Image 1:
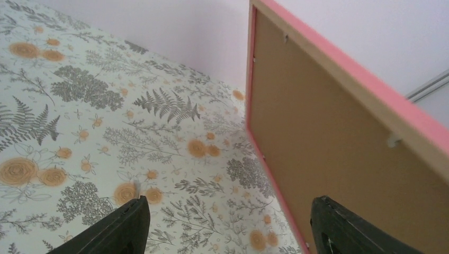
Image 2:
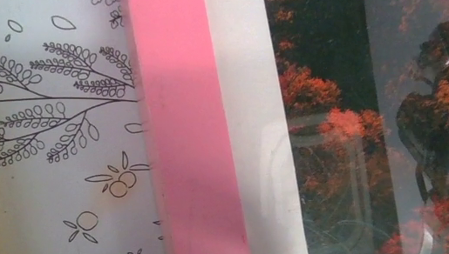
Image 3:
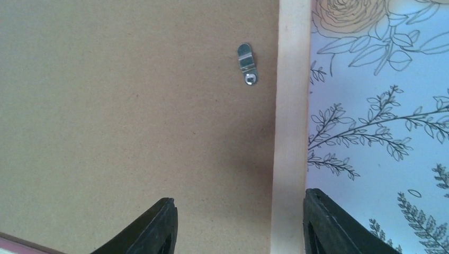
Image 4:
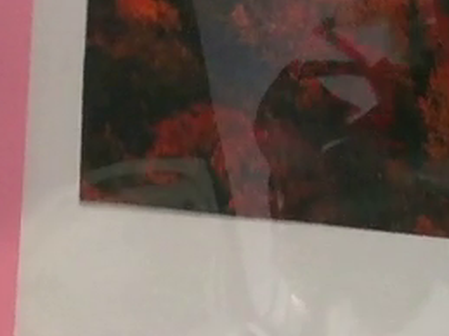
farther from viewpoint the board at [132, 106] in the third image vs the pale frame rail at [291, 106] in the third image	The board
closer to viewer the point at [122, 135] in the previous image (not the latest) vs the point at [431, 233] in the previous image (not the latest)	The point at [431, 233] in the previous image (not the latest)
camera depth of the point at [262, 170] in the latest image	269mm
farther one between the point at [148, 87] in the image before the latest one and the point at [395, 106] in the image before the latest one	The point at [148, 87] in the image before the latest one
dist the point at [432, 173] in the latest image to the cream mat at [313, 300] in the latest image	82mm
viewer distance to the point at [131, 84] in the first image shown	498mm
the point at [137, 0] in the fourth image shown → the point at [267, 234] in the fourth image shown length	91mm
